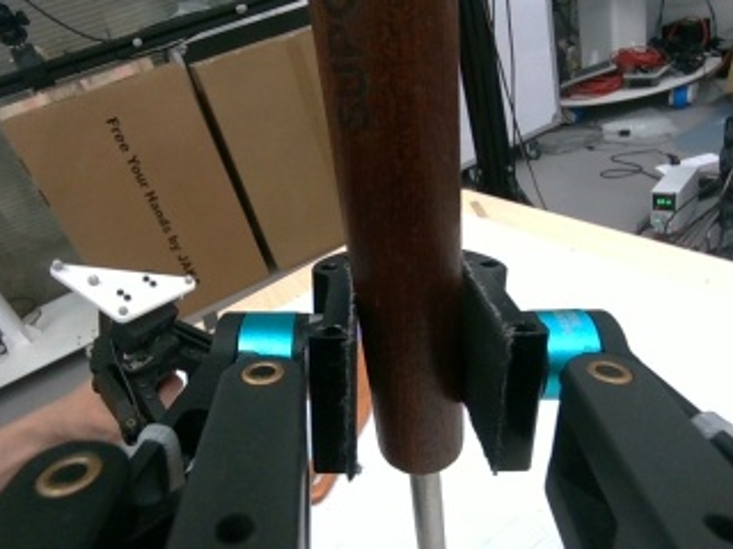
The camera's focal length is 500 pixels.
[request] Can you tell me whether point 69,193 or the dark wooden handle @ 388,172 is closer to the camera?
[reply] The dark wooden handle @ 388,172.
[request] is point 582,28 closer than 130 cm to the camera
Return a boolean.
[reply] False
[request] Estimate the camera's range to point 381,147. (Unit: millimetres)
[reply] Roughly 72 mm.
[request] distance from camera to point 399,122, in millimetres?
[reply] Roughly 70 mm.
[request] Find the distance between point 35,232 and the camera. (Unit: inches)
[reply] Roughly 95.4 in.
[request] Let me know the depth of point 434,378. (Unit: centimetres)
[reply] Roughly 9.1 cm.
